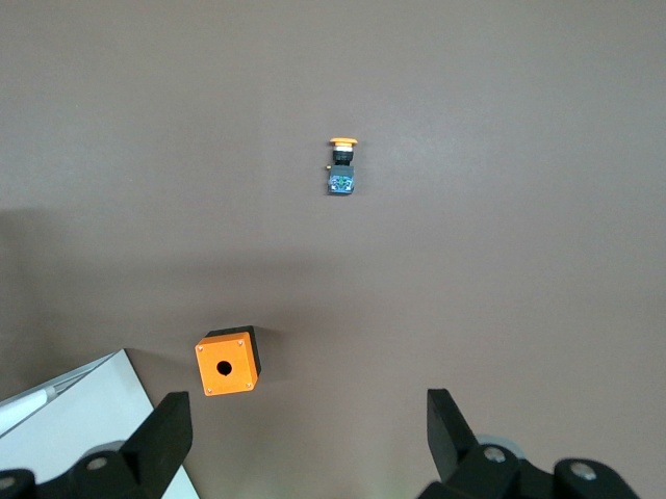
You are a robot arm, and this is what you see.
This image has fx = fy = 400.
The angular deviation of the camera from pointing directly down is 8 degrees.
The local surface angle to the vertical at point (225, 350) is 87 degrees.
